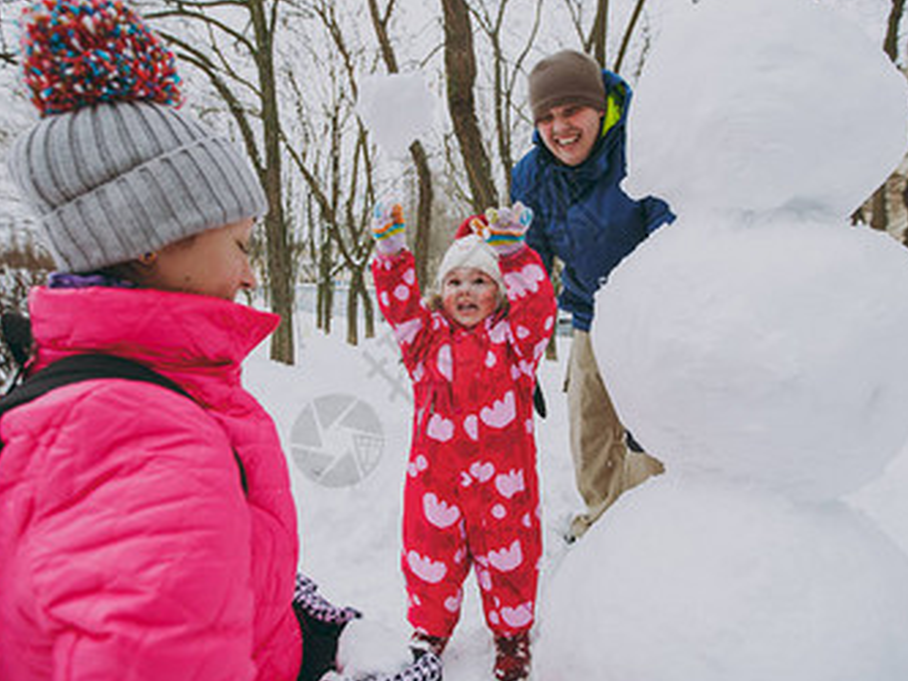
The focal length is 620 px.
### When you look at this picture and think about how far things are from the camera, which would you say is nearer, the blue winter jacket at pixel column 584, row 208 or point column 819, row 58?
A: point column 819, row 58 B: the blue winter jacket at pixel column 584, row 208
A

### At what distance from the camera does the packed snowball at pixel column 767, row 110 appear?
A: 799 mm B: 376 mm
A

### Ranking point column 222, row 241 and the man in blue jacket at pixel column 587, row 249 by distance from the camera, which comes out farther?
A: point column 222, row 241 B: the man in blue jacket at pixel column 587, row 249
B

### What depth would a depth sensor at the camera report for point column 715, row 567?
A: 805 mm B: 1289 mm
A

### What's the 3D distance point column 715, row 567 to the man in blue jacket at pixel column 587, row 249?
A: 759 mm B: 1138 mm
B

